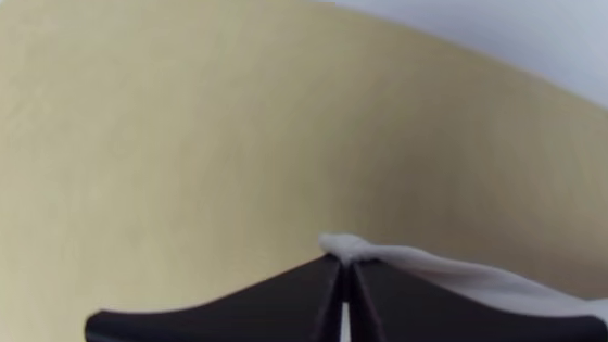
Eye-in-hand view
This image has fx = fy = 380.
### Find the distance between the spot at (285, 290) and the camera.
Close to 6.9 cm.

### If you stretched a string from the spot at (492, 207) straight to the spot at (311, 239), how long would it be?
Best guess: 11.8 cm.

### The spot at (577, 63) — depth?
Roughly 28.5 cm.

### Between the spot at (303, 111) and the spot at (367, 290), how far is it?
Somewhere around 15.7 cm.

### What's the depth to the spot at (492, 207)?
Somewhere near 21.4 cm.

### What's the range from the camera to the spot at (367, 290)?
About 6.7 cm.

